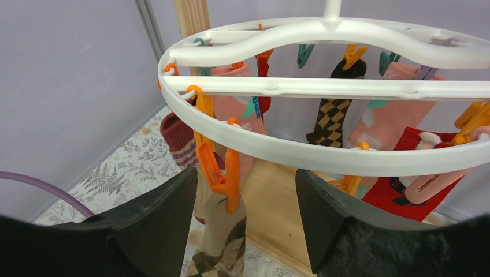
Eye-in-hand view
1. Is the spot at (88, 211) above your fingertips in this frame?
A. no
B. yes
A
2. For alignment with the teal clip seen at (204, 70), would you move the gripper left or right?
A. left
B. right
A
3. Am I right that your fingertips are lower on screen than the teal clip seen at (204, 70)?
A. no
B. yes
B
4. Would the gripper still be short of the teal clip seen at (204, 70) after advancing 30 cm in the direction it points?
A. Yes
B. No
B
